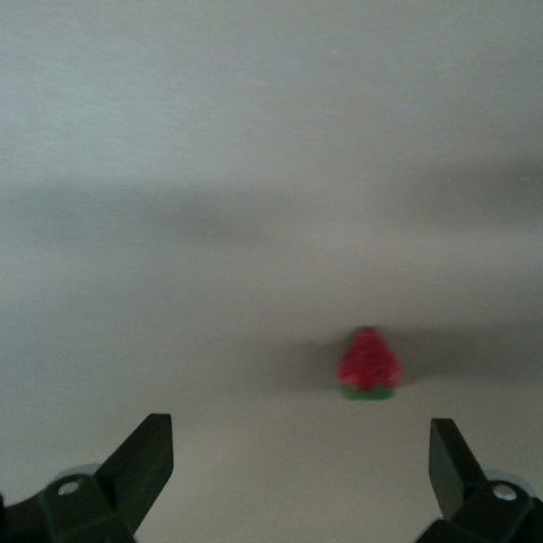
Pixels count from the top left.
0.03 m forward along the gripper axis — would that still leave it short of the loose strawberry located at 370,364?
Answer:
Yep
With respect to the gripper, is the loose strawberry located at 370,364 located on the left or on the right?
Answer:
For the loose strawberry located at 370,364, it's right.
